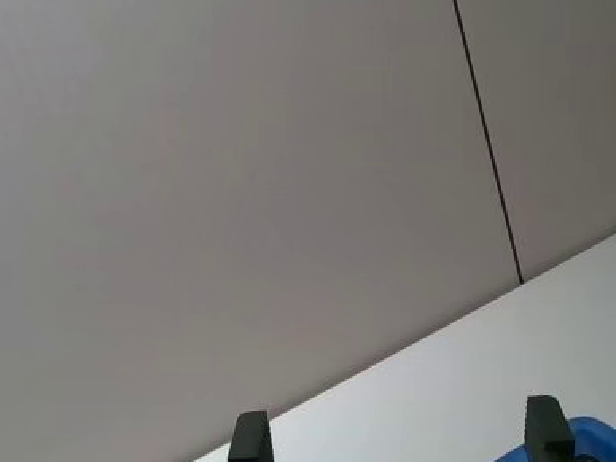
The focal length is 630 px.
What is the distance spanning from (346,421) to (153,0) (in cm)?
35.9

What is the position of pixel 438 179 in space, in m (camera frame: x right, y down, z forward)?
(0.123, -0.049, 0.582)

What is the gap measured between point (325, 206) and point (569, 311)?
0.800ft

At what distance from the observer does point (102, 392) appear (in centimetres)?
50.0

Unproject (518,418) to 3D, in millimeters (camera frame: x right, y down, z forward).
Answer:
(155, 138, 452)

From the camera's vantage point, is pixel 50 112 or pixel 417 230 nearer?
pixel 50 112

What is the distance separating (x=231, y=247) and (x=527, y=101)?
32.5 cm

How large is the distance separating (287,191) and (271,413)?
7.70 inches

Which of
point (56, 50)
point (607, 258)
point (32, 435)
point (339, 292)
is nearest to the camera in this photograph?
point (56, 50)

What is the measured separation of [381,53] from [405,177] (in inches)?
4.43

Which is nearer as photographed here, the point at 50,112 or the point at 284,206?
the point at 50,112

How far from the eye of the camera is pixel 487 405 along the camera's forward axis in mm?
476

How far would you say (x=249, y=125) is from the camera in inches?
20.01

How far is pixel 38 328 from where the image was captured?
0.474 meters

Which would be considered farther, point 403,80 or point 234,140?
point 403,80

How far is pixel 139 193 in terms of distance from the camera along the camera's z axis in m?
0.486

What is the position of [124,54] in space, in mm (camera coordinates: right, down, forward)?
(-133, -129, 467)

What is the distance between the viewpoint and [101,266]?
1.587 ft

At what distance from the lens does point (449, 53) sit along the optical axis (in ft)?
1.850

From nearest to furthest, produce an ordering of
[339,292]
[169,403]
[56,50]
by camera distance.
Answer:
[56,50] → [169,403] → [339,292]

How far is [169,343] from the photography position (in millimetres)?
514

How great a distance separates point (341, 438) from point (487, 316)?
0.641 feet

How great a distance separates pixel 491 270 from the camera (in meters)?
0.622
